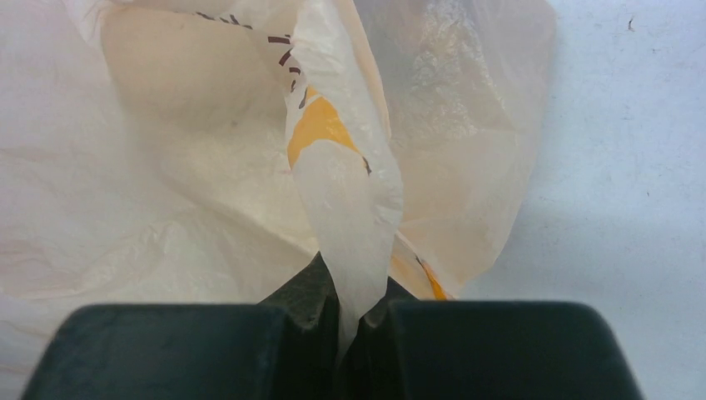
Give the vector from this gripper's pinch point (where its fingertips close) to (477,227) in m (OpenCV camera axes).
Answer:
(0.084, -0.001, 0.080)

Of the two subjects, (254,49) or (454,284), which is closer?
(454,284)

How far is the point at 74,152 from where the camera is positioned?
0.319 m

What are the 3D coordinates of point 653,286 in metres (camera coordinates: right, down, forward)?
(0.177, 0.051, 0.208)

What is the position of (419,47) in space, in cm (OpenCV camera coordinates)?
(4.4, -9.6, 22.8)

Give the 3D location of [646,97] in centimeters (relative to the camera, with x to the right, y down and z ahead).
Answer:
(16.9, -5.8, 20.4)

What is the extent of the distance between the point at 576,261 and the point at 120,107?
0.364 metres

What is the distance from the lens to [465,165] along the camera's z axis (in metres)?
0.231

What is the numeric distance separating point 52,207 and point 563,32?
42.5cm

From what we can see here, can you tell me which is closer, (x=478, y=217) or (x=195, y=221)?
(x=478, y=217)

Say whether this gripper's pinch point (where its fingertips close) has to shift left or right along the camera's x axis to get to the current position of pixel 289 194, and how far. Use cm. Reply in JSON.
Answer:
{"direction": "left", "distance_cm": 4.1}

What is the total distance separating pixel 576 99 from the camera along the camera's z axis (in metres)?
0.212

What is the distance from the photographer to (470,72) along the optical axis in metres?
0.223

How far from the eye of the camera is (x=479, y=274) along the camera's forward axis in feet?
0.759

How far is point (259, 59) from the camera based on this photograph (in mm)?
264

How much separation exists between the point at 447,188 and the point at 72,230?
0.326 meters

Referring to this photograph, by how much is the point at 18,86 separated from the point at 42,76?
0.023 meters

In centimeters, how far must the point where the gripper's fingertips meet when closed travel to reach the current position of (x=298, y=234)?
12.0

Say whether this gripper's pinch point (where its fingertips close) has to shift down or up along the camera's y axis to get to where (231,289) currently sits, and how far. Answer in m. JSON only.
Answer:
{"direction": "down", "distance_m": 0.051}

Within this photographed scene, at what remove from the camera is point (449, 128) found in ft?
0.762

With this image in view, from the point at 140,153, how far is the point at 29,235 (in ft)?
0.438

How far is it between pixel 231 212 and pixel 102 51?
18.4cm

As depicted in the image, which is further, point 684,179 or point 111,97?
point 111,97

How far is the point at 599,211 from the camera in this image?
8.38 inches

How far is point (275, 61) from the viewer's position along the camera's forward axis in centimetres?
26.0

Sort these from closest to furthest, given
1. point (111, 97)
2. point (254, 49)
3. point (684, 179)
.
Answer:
point (684, 179), point (254, 49), point (111, 97)

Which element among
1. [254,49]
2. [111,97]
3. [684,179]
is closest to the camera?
[684,179]
